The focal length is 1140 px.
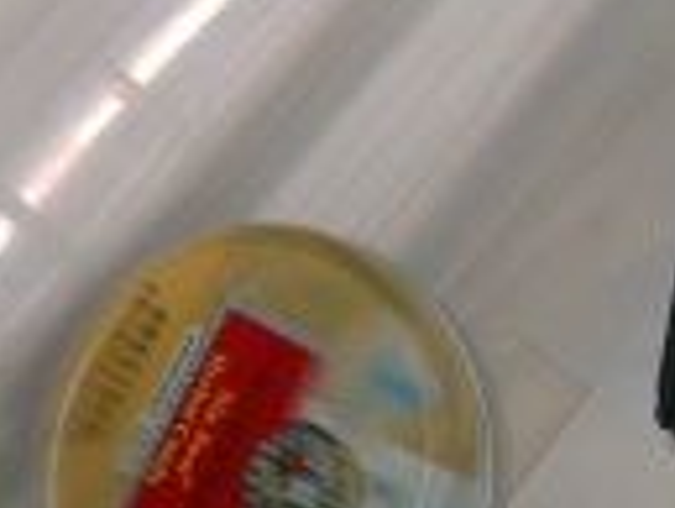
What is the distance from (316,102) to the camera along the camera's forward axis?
0.229 meters

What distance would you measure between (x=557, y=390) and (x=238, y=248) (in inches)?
2.67

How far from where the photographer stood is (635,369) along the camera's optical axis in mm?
223

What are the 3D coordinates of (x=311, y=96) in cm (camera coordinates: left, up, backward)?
(0.6, 3.2, -22.9)

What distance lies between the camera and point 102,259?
0.709ft

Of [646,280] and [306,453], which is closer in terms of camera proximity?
[306,453]

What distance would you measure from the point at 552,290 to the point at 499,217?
1.7cm

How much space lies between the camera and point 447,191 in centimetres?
22.7

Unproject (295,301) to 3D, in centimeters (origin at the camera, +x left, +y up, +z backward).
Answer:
(0.8, -0.8, -19.2)

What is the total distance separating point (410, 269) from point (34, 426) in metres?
0.077

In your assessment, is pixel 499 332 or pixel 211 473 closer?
pixel 211 473

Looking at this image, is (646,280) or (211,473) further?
(646,280)

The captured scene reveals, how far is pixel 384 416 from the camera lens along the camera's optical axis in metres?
0.189

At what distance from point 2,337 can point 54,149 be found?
0.127ft

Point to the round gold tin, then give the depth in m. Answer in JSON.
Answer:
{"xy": [264, 468], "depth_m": 0.186}

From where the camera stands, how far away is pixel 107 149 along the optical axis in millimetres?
222

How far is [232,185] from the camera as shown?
0.730ft

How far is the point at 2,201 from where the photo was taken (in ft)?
0.711
